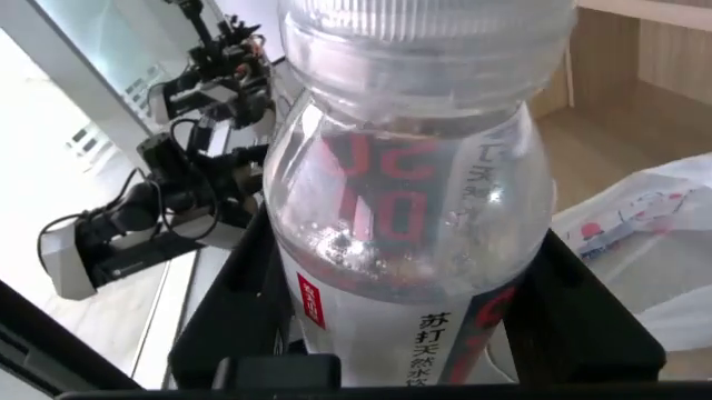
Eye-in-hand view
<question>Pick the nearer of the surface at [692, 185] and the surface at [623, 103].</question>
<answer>the surface at [692, 185]</answer>
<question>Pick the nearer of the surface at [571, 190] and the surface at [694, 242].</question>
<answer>the surface at [694, 242]</answer>
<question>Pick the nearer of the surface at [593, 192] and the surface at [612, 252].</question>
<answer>the surface at [612, 252]</answer>
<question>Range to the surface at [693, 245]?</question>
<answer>0.487 m</answer>
